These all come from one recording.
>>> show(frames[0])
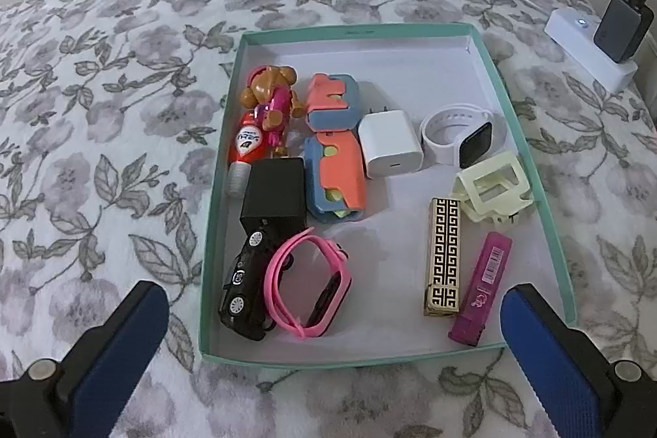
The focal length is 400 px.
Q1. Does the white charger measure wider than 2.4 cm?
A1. yes

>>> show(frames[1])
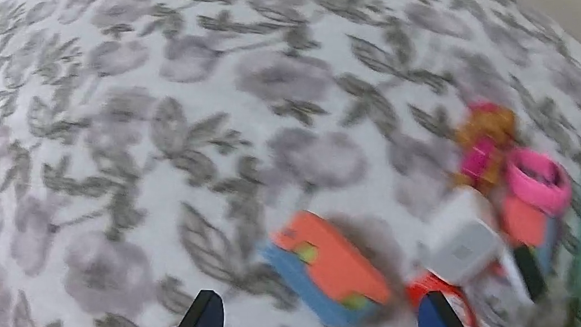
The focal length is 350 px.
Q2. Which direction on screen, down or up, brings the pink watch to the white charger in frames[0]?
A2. up

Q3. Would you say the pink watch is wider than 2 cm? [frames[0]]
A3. yes

